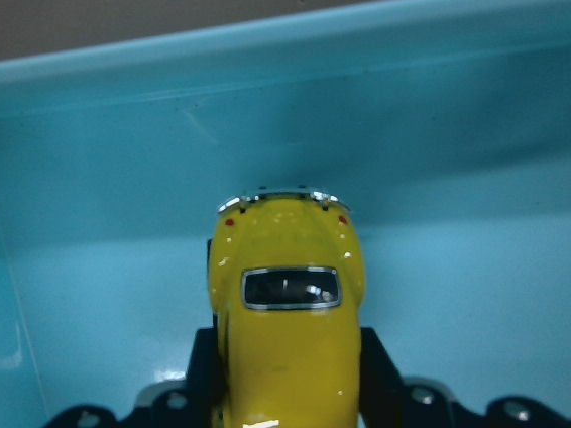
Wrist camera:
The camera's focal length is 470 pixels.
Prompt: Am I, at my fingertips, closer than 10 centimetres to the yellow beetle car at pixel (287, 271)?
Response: yes

